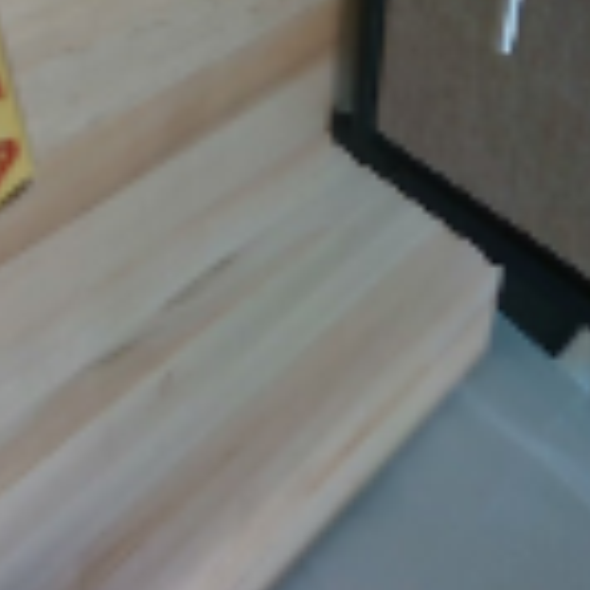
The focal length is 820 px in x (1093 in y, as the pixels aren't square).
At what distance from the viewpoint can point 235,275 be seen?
1.853ft

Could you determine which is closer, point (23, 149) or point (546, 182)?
point (23, 149)

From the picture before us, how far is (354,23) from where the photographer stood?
570mm

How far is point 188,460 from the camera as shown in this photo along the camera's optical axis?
1.954 ft

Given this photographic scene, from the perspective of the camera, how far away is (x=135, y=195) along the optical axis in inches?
18.63

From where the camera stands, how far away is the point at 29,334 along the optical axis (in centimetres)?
44.9

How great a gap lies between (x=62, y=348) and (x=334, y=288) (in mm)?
258

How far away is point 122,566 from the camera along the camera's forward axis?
1.896 feet

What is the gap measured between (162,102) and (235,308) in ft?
0.481

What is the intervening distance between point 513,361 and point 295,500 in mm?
364

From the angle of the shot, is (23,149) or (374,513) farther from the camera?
(374,513)

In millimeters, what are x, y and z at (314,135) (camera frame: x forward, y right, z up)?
(579, 14, 84)

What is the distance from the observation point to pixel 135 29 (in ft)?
1.429

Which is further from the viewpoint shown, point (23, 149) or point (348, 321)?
point (348, 321)

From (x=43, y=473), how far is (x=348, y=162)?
28.0cm

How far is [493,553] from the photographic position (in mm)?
840

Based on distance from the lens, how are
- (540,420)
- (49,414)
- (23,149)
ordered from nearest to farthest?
1. (23,149)
2. (49,414)
3. (540,420)

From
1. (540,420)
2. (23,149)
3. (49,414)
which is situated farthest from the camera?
(540,420)

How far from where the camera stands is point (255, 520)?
0.692m

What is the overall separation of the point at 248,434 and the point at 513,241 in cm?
23.7

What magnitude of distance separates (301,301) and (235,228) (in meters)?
0.104

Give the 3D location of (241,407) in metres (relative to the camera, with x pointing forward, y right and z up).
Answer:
(0.622, -0.040, -0.065)

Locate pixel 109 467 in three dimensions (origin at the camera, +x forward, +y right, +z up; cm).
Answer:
(53.4, -12.2, -8.5)
